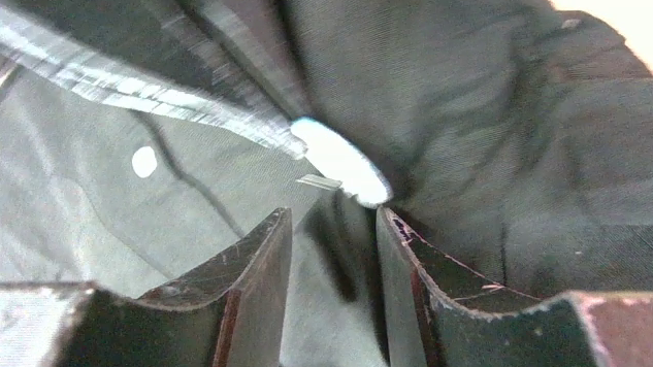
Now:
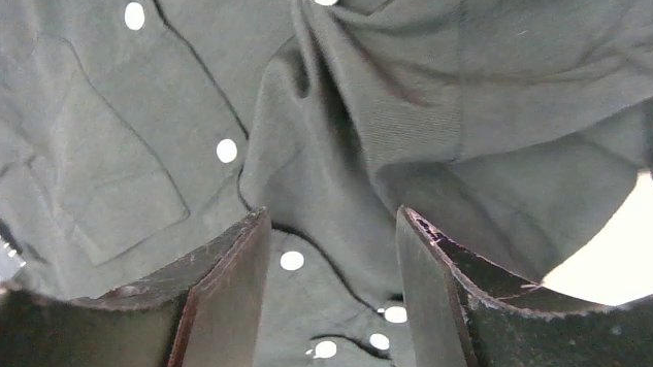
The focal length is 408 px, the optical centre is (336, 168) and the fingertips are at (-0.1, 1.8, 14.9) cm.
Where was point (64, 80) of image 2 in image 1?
[80, 215]
